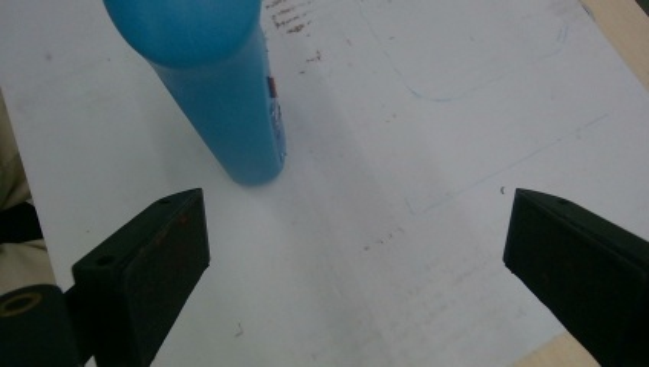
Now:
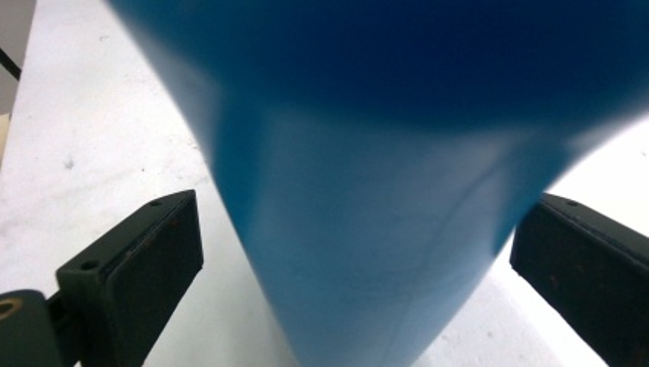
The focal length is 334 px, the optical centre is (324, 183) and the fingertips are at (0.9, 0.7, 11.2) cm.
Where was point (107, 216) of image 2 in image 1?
[93, 94]
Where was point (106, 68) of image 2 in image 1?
out of view
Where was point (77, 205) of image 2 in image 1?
[68, 87]
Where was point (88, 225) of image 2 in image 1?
[81, 101]
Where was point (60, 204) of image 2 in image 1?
[53, 87]
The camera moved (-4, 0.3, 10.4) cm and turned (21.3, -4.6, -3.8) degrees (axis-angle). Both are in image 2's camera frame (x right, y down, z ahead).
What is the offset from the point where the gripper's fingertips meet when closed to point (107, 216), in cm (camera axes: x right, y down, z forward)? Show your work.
Same point in image 1: (93, 94)
Lens distortion: small
Without the rotation = (93, 94) rotated by (-21.3, 4.6, 3.8) degrees = (139, 208)
Parallax in x = 139 - 107 = 32 px
Pixels from centre = 139 - 324 = -185 px
Depth = (focal length * move right - pixels from centre * move ahead) / parallax = (334 * (-4) - (-185) * 10.4) / 32 = (-1336 - (-1924)) / 32 = 588 / 32 = 18.4 cm
Right of the camera = (x - centre x) * depth / focal length = (107 - 324) * 18.4 / 334 = -12.0 cm
Down from the camera = (y - centre y) * depth / focal length = (216 - 183) * 18.4 / 334 = 1.8 cm
Offset = (right, down, depth) - fingertips = (-12.0, 1.8, 18.4) - (0.9, 0.7, 11.2) = (-12.9, 1.1, 7.2) cm
Would closing now pinch that exact spot? no
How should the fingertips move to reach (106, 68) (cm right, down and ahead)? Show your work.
Same point in image 1: out of view, so can't triangulate
Depth ≈ 26.9 cm
Right of the camera ≈ -17.7 cm
Down from the camera ≈ -9.4 cm
Offset = (right, down, depth) - fingertips = (-17.7, -9.4, 26.9) - (0.9, 0.7, 11.2) = (-18.6, -10.1, 15.7) cm
Would closing now pinch that exact spot? no
